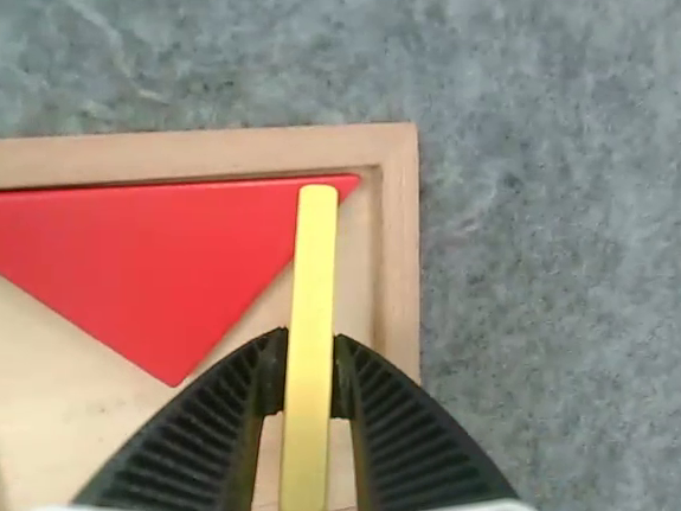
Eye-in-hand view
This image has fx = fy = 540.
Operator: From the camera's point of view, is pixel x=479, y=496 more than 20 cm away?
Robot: nope
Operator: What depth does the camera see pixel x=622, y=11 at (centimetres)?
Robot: 14.9 cm
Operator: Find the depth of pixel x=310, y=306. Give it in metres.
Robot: 0.116 m
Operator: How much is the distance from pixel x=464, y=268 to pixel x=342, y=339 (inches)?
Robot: 2.0 in
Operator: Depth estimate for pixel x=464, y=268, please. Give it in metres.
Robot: 0.155 m
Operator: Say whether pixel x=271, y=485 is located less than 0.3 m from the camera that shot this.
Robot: yep
